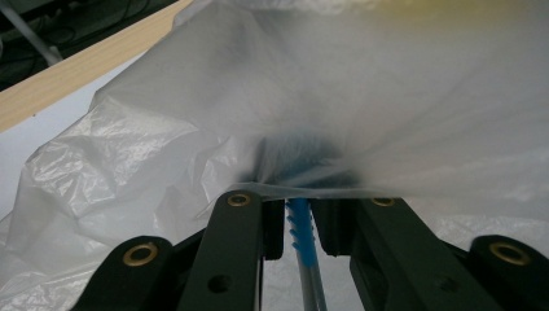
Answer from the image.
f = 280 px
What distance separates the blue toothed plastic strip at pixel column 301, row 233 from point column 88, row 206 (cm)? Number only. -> 16.3
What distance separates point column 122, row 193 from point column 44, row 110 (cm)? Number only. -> 14.6
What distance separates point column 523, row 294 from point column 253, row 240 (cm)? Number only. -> 4.9
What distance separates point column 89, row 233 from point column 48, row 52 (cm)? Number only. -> 151.2
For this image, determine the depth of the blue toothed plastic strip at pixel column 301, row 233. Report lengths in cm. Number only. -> 9.6
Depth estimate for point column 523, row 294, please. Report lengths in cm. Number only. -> 4.8
